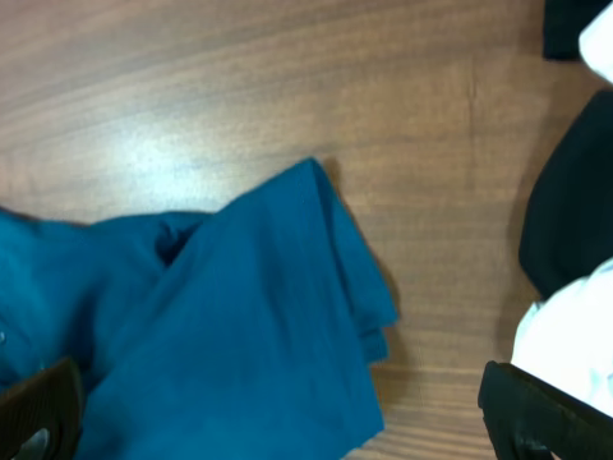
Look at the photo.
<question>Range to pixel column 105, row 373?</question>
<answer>about 38.5 centimeters</answer>
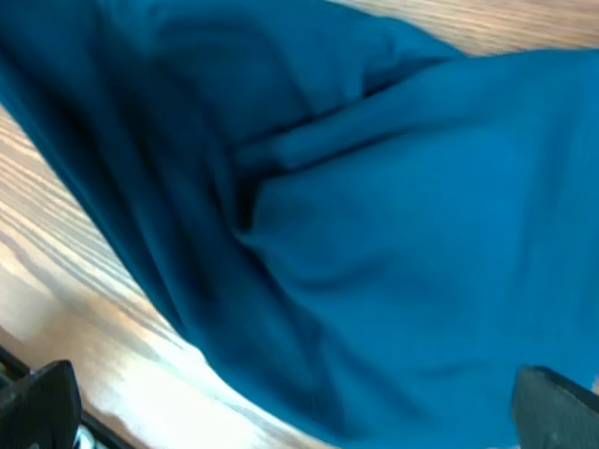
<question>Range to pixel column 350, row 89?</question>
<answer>about 29.3 centimeters</answer>
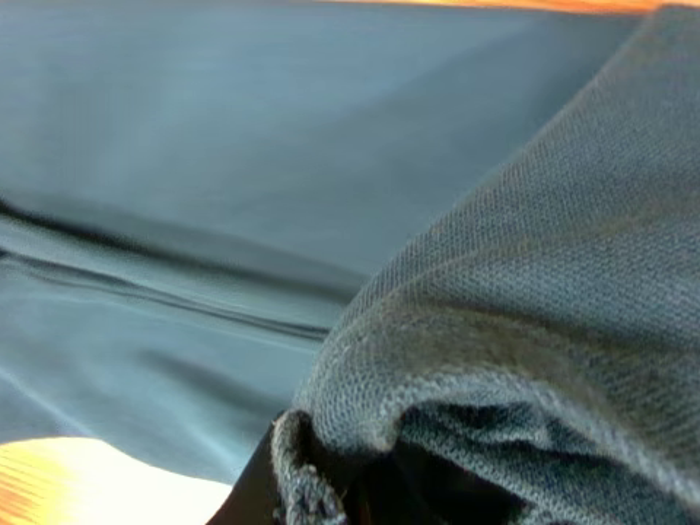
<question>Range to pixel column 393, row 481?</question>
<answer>about 6.5 centimeters</answer>
